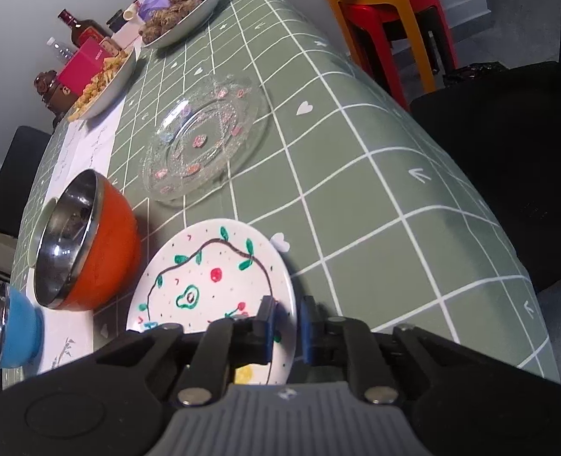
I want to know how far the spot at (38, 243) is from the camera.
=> 35.3 centimetres
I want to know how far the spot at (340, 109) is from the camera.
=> 21.1 centimetres
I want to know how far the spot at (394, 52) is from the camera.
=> 103.6 centimetres
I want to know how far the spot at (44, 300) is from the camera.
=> 21.6 centimetres
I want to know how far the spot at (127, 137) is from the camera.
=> 40.3 centimetres
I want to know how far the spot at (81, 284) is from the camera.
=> 19.9 centimetres
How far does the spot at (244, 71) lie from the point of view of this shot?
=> 30.5 centimetres
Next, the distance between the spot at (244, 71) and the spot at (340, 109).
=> 14.7 centimetres
